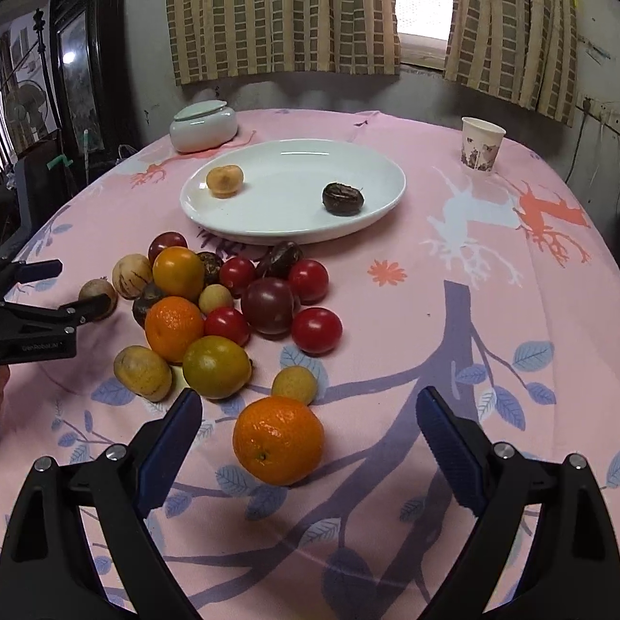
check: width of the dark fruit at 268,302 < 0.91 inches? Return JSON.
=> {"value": false}
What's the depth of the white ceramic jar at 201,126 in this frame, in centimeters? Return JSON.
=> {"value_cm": 43.5}
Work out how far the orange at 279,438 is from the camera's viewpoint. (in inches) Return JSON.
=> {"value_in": 4.9}
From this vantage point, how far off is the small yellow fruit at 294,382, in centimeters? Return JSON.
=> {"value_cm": 16.2}
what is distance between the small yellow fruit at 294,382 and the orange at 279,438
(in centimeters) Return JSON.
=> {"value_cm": 4.2}
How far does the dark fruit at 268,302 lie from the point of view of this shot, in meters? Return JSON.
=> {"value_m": 0.187}
